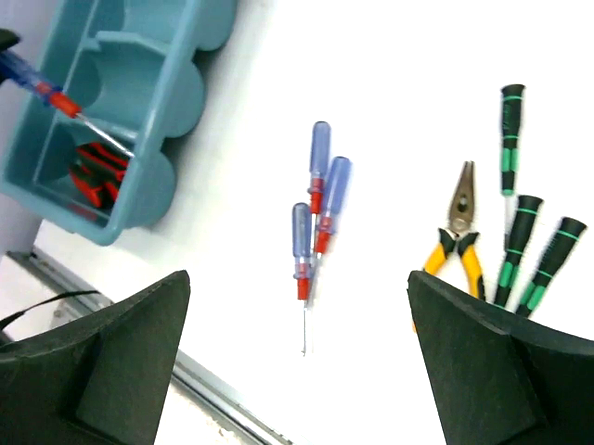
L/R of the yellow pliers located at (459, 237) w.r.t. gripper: right
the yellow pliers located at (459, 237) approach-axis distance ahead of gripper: 12cm
